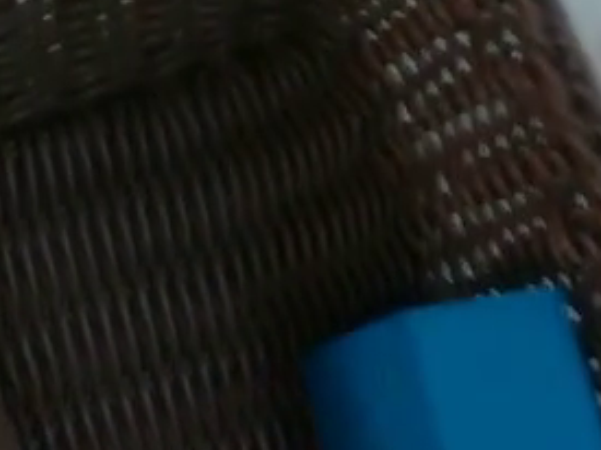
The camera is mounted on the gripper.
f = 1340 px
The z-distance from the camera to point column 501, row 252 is thirty-six centimetres.
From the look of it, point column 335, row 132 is thirty-nine centimetres from the camera.
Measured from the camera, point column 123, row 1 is thirty-three centimetres away.
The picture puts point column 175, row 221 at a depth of thirty-six centimetres.
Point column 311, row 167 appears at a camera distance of thirty-eight centimetres.
